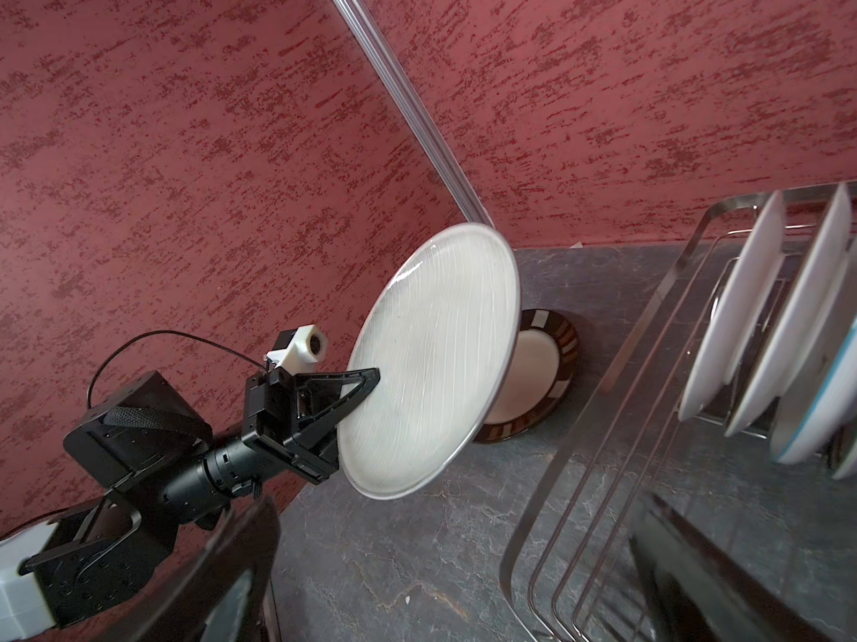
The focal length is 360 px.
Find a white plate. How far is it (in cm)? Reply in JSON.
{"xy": [431, 361], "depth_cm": 27.9}
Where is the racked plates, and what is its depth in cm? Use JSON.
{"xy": [810, 334], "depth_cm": 21.6}
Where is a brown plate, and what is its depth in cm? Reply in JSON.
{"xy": [540, 377], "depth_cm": 48.3}
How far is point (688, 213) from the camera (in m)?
0.517
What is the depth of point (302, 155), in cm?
64.3
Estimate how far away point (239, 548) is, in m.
0.079
